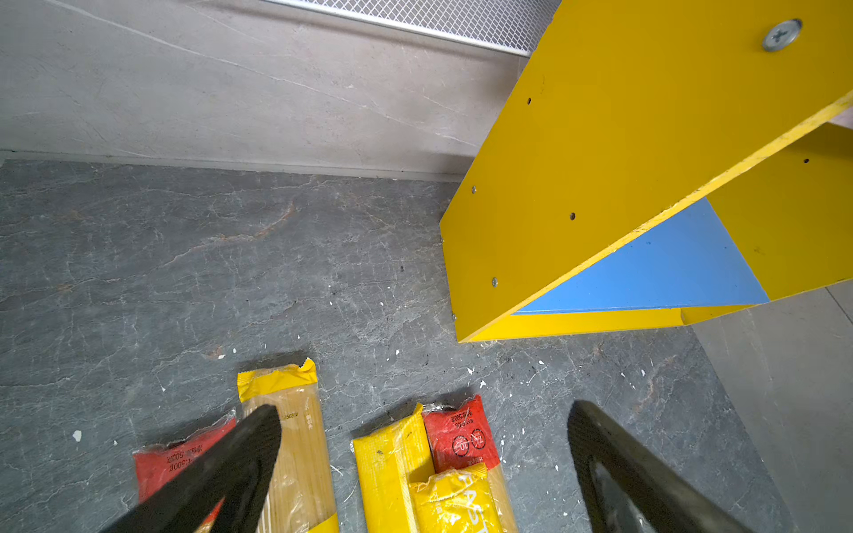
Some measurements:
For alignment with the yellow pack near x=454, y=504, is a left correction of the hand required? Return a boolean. False
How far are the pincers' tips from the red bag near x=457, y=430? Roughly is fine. 0.32 m.
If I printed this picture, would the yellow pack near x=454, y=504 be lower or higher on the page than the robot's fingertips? Lower.
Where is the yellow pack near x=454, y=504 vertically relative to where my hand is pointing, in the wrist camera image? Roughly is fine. 0.28 m down.
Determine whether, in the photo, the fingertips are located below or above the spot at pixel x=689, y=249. Below.
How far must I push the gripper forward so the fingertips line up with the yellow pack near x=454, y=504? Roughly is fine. 0.11 m.
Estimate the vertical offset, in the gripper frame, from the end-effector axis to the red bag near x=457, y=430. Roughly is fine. 0.26 m down.
